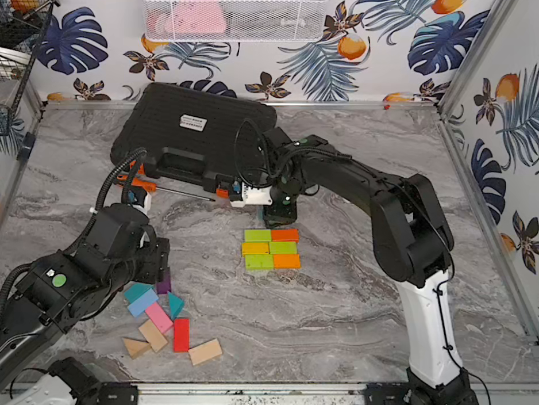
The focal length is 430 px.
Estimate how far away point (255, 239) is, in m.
0.960
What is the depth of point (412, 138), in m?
1.175
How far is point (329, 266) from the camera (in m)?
0.938
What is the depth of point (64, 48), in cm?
113.6
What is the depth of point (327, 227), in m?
0.997
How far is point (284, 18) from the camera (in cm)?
96.9
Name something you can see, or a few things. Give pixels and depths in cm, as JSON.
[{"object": "natural wood rectangular block", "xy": [199, 353], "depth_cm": 81.5}, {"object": "natural wood triangle block", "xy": [134, 347], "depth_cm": 81.1}, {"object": "red block", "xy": [181, 325], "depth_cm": 84.5}, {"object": "small teal block", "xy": [176, 306], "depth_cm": 86.1}, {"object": "pink triangle card", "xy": [199, 4], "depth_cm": 94.0}, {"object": "pink block", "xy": [159, 316], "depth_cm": 85.7}]
